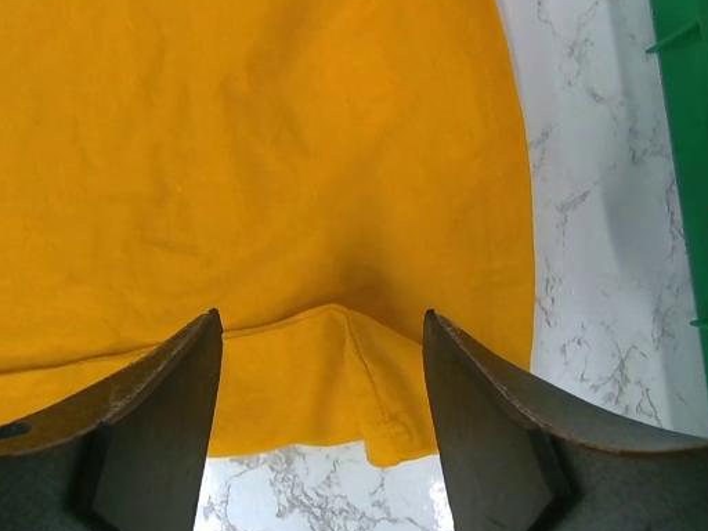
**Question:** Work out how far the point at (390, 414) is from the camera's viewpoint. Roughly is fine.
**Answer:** about 22 cm

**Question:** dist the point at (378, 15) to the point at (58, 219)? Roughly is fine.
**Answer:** about 18 cm

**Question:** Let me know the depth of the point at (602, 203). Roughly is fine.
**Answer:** about 26 cm

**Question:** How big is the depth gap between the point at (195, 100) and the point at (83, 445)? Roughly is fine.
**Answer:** about 18 cm

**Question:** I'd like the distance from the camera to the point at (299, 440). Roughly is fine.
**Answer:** about 24 cm

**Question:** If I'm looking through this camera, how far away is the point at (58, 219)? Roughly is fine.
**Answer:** about 25 cm

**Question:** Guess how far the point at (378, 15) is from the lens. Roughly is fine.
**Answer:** about 25 cm

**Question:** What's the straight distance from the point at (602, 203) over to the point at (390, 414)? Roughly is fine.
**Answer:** about 14 cm

